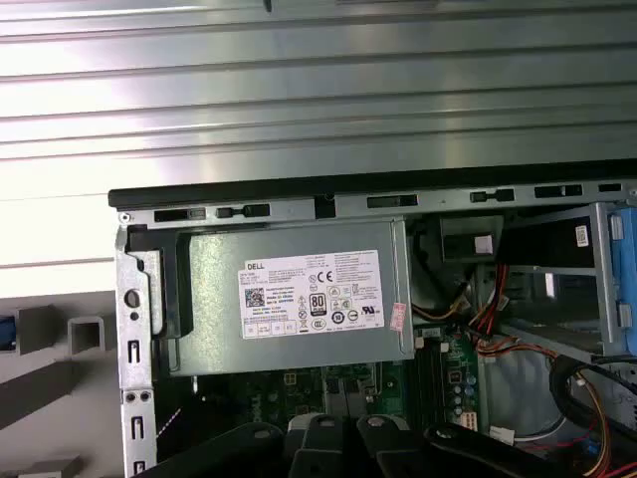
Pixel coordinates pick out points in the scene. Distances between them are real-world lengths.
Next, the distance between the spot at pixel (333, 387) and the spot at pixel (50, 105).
That's roughly 38 centimetres.
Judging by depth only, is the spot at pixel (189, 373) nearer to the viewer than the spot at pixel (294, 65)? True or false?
True.
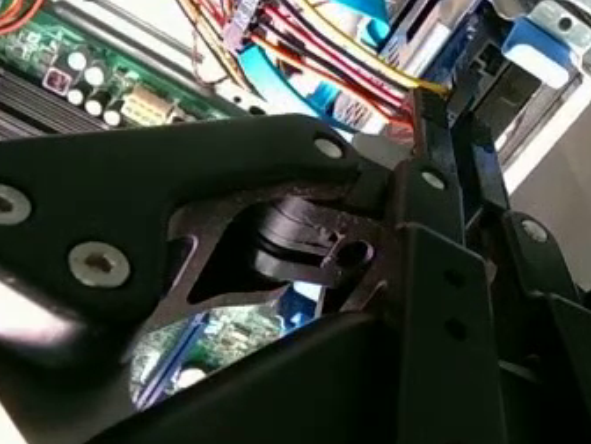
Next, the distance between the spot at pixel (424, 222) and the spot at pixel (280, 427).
That's roughly 5 centimetres.
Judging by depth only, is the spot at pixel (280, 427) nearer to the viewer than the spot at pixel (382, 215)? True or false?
True.
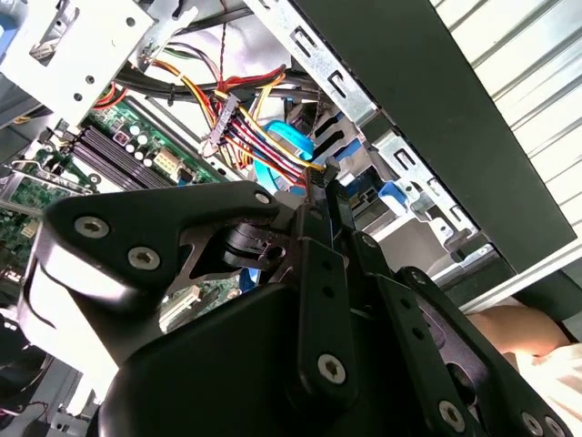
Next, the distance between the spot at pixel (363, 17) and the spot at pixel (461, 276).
That's roughly 15 centimetres.
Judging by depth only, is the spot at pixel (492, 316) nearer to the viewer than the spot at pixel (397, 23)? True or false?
False.
